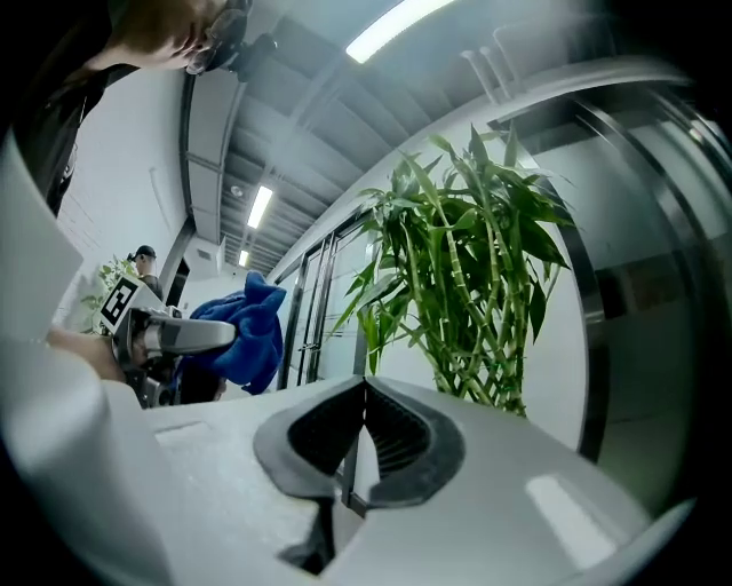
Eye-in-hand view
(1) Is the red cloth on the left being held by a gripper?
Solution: The cloth on the left is held by a gripper, but it is blue, not red.
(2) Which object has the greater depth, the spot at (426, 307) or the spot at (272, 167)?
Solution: The spot at (272, 167) lies farther out.
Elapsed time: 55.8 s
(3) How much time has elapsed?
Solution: The elapsed time is 55.8 s.
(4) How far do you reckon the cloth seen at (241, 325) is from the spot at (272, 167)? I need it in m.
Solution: Around 2.9 m.
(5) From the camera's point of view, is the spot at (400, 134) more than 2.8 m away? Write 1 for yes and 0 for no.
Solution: 0
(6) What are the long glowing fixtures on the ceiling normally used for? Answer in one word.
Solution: Lighting
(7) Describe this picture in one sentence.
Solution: A wide-angle view from a gripper shows a leafy green plant in a bright corridor, with a blue cloth held in another gripper on the left and people nearby.
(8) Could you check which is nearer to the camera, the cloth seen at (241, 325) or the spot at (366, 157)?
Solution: Pretty sure it's the cloth seen at (241, 325).
